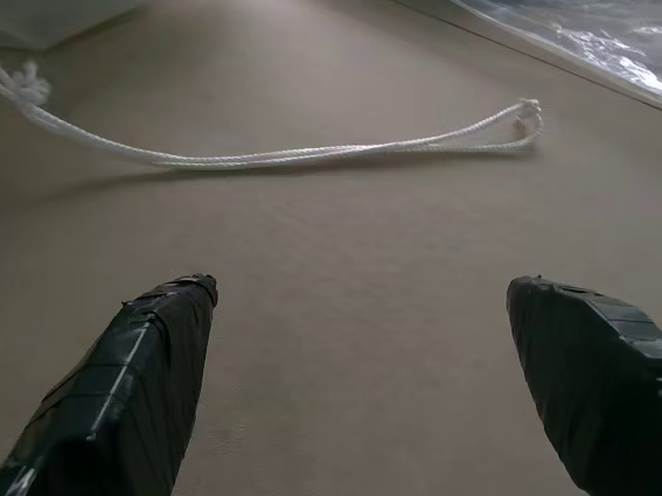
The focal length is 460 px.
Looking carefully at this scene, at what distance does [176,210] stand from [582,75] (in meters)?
0.234

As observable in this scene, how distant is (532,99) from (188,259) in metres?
0.190

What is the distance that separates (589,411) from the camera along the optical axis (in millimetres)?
70

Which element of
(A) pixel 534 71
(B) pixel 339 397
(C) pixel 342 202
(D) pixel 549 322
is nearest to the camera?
(D) pixel 549 322

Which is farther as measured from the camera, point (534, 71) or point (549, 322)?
point (534, 71)

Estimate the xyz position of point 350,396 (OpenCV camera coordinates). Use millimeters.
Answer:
(6, 42, 130)

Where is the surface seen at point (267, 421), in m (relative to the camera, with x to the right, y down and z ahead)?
(-0.017, 0.046, 0.122)

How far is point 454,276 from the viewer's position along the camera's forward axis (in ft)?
0.540

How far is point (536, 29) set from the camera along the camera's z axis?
0.279 m

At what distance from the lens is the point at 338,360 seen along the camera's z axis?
0.449ft

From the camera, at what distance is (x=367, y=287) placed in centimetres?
15.6

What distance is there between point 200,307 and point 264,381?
0.146 feet

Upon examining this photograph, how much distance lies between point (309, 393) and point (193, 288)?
54 mm

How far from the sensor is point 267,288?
5.88 inches

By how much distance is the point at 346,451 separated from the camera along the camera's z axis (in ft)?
0.398

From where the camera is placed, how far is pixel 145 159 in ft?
0.586

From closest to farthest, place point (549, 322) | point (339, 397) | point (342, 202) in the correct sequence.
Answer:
1. point (549, 322)
2. point (339, 397)
3. point (342, 202)

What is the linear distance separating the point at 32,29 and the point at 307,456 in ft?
0.724

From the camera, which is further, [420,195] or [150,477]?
[420,195]

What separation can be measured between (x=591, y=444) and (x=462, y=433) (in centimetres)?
6.2

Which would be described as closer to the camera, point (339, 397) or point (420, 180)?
point (339, 397)

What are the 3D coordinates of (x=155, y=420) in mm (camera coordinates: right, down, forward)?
(-25, 25, 66)

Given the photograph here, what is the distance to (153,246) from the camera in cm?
15.5
